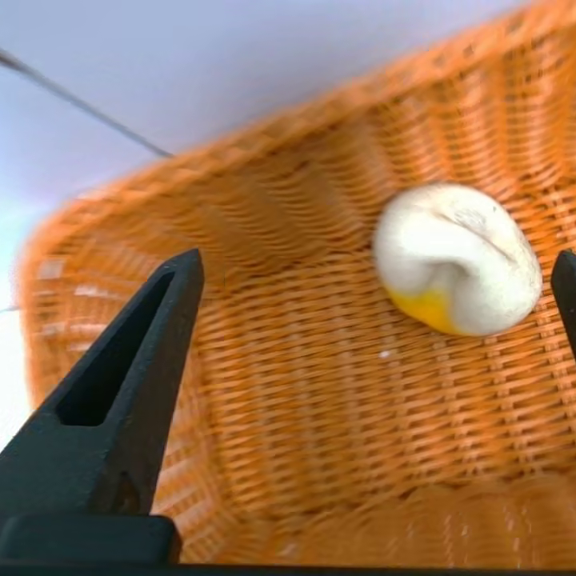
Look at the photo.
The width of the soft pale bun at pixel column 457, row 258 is 5.7 centimeters.
